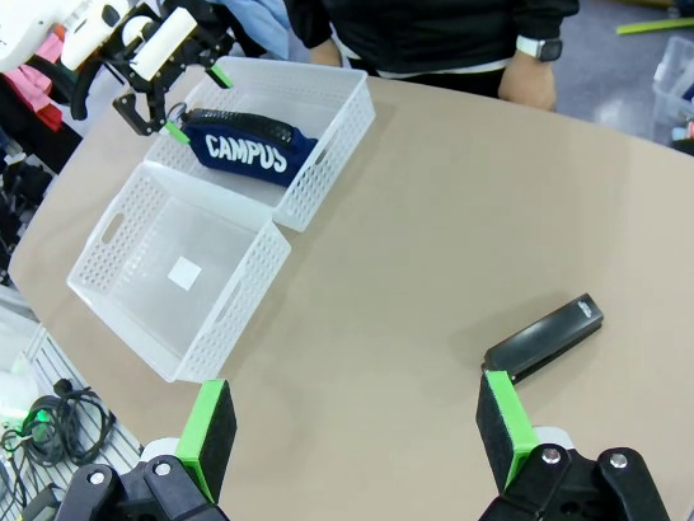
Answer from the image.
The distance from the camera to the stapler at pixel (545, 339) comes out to 36 cm.
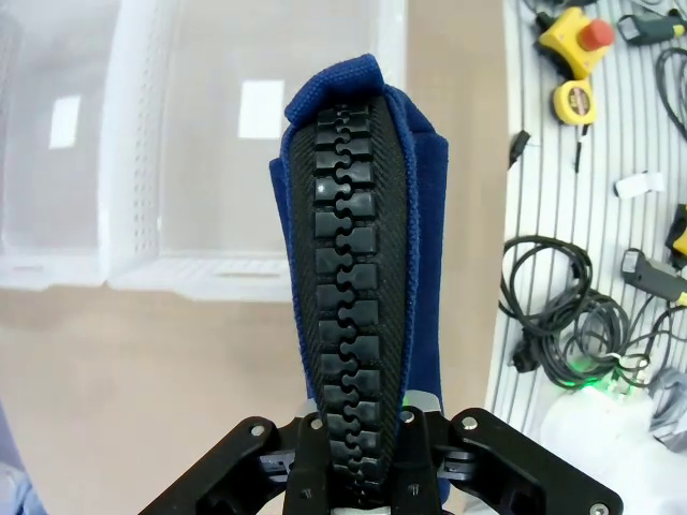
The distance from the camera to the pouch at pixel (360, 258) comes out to 7 cm.
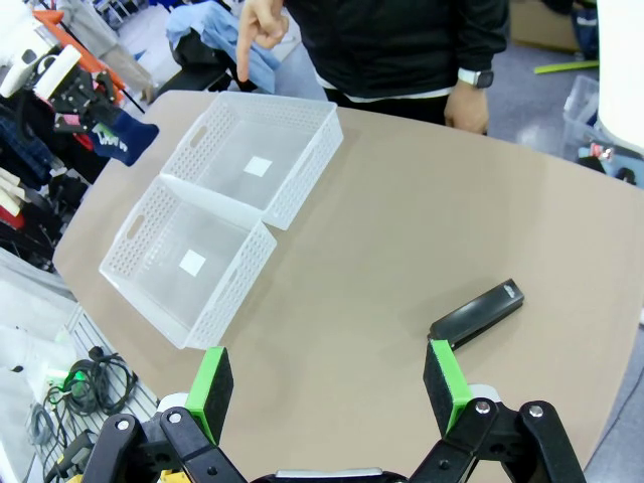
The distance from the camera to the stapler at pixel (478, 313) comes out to 36 cm.
